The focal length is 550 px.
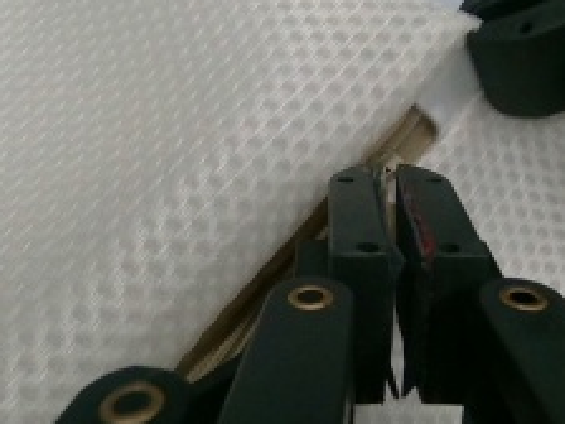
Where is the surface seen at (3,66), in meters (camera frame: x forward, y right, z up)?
(0.148, -0.073, 0.038)

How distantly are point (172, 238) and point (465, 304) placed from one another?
60 mm

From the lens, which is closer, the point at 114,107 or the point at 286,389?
the point at 286,389

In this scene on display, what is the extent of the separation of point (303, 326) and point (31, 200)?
3.56 inches

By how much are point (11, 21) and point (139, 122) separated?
5.6 centimetres

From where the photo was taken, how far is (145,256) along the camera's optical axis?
110 millimetres

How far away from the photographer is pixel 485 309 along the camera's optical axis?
0.211 ft

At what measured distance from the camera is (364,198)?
8.7cm

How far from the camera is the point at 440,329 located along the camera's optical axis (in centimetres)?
7.5

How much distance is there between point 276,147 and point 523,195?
5.3 centimetres

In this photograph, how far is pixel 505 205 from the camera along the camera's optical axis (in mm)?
112

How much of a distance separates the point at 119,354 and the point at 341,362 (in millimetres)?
54

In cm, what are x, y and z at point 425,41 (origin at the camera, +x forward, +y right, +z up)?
(11.2, 3.0, 3.6)

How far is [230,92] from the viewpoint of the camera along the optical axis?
0.396ft

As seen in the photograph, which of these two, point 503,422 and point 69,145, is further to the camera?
point 69,145

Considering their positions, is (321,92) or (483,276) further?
(321,92)

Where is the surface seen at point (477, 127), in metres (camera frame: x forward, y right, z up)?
(0.113, 0.042, 0.018)

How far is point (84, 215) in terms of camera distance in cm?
12.3

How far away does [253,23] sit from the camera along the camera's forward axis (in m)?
0.125

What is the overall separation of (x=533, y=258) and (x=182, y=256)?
7.2 cm

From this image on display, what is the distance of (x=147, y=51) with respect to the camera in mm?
138

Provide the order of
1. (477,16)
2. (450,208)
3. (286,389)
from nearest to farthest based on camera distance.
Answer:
(286,389)
(450,208)
(477,16)

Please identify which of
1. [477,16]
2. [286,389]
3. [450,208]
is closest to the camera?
[286,389]
